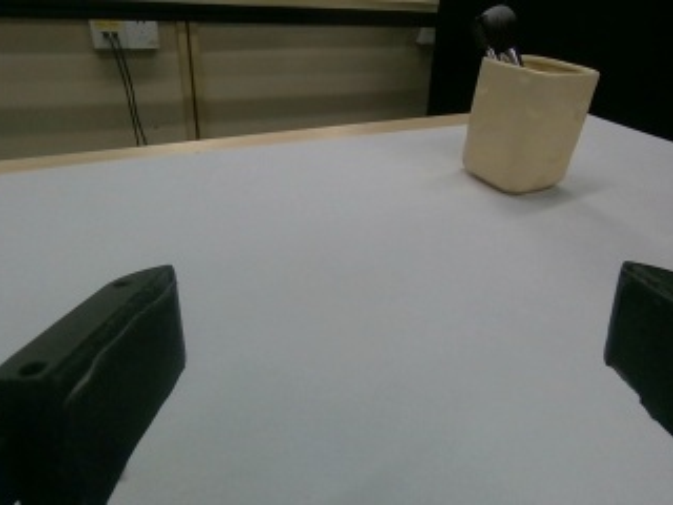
> Next: depth of pixel (545, 47) minus depth of the cup at pixel (528, 125). No need to be exact.
0.71 m.
> What is the distance between the camera and pixel (26, 66)? No need to be exact.
1.20 m.
> In terms of distance to the camera, which is greater: pixel (179, 53) or pixel (312, 188)?
Pixel (179, 53).
> Could you check if pixel (284, 62) is closer to the camera than 3.9 m? (yes/no)
Yes.
> Using depth, how far is the cup at pixel (528, 125) from pixel (141, 70)? No need to be exact.
1.29 m.
> From pixel (26, 66), how far is pixel (179, 53)? No need to be exact.
0.40 m.
> What is the range offset of pixel (141, 70) behind pixel (480, 291)? No need to be exact.
1.07 m.
